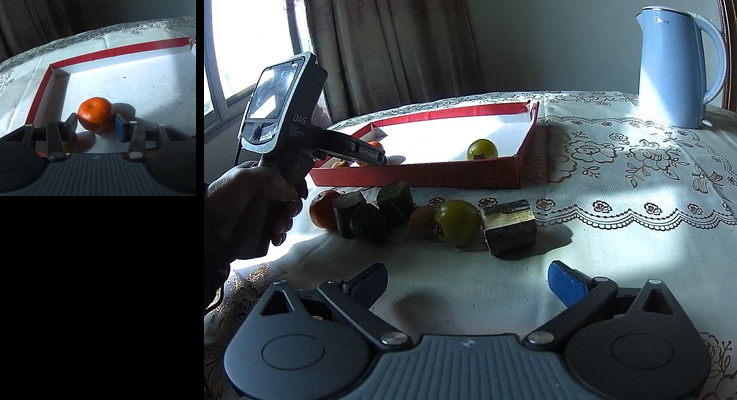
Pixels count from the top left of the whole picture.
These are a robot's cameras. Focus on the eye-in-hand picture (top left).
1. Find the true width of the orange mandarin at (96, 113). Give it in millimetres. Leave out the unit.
41
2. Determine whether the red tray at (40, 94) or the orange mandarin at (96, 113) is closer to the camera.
orange mandarin
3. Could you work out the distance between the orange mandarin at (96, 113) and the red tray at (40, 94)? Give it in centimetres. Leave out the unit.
12.1
